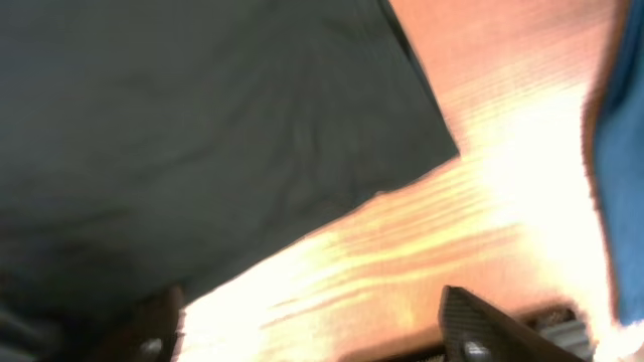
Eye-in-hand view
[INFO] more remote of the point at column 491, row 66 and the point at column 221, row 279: the point at column 221, row 279
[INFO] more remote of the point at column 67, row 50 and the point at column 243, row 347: the point at column 243, row 347
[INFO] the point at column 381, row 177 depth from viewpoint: 27 cm
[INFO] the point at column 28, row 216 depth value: 30 cm
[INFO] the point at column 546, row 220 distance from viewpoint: 27 cm
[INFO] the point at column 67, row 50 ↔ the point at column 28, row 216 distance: 16 cm
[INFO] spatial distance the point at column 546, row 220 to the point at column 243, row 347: 31 cm
